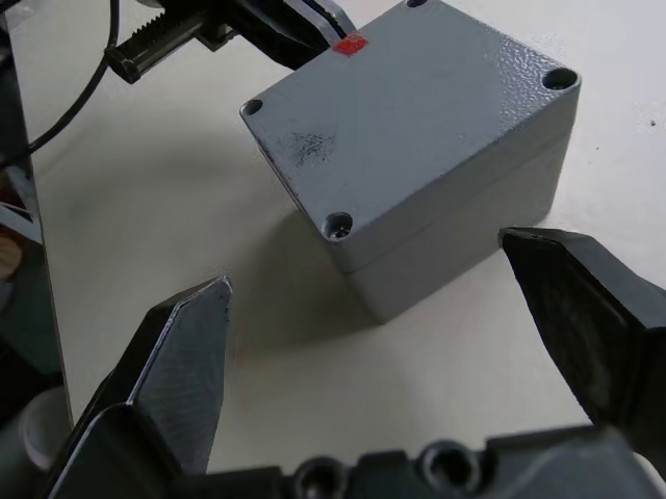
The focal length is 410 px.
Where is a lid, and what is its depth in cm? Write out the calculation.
Position in the image: (415, 115)
Endpoints: (283, 181), (507, 36)
Apparent span = sqrt((507 - 283)^2 + (181 - 36)^2) = 267 px
Real span ≈ 8.1 cm
Distance = focal length * real span / apparent span = 410 * 8.1 / 267 = 12.4 cm
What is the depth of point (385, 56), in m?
0.14
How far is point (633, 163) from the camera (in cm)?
16.0
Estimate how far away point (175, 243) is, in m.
0.22
